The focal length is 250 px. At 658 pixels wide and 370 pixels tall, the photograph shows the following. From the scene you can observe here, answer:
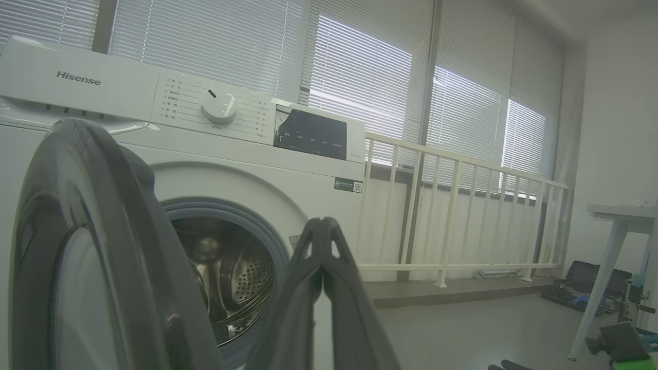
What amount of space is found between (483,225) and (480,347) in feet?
2.556

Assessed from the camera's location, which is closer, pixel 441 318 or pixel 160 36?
pixel 160 36

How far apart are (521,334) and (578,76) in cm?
217.2

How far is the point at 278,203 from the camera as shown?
47.1 centimetres

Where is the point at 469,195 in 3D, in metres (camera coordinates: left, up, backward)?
(-0.899, -0.102, -1.591)

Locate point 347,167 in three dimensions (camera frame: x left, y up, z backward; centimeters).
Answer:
(-4.1, 2.4, -50.7)

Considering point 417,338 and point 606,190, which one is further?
point 606,190

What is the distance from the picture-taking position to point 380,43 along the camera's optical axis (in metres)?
1.449

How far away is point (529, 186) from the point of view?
1792mm

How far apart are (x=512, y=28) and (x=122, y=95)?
8.180 ft

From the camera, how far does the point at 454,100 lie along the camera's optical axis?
168.1 cm

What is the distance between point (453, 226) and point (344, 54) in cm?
119.2

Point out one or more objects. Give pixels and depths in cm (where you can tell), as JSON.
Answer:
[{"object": "white railing", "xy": [453, 215], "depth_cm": 154.5}, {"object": "pale table leg", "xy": [602, 277], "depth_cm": 101.9}, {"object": "door", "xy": [117, 247]}]

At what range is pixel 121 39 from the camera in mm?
992

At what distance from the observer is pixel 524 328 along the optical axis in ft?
4.199

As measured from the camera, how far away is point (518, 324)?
4.315 feet

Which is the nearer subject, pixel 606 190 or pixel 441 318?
pixel 441 318

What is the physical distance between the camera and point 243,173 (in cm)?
43.7
